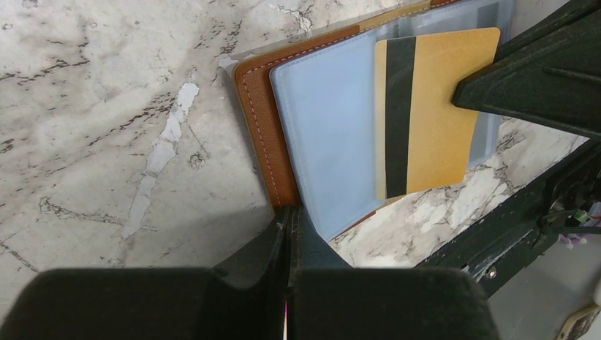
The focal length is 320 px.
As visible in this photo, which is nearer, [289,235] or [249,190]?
[289,235]

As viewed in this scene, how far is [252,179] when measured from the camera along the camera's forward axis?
139mm

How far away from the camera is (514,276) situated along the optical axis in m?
0.345

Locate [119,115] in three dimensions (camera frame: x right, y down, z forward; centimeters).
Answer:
(-6.0, -1.8, 10.6)

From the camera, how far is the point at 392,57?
0.138m

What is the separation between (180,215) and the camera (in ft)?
0.422

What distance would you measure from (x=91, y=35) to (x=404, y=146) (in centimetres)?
13.6

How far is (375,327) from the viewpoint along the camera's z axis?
0.097ft

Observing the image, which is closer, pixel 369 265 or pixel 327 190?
pixel 327 190

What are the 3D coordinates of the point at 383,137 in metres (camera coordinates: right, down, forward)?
(0.041, -0.016, 0.156)

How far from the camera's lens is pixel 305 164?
13.9 centimetres

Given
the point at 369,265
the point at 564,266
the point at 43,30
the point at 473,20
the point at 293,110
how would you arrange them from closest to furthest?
the point at 43,30 → the point at 293,110 → the point at 473,20 → the point at 369,265 → the point at 564,266

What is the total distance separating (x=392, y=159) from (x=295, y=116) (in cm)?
6.4

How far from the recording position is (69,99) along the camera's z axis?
0.319 feet

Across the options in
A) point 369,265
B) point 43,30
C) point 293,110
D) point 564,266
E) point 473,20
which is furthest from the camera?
point 564,266

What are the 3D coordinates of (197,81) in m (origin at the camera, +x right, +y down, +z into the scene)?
(-0.037, -0.032, 0.114)

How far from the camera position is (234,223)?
5.62 inches

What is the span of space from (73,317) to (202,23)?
0.101m

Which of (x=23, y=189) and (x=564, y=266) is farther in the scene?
(x=564, y=266)

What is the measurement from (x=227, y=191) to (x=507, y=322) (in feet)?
1.434

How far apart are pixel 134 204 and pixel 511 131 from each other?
0.839 ft

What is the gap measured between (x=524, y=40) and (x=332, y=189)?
107mm

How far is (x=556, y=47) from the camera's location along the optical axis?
0.415ft
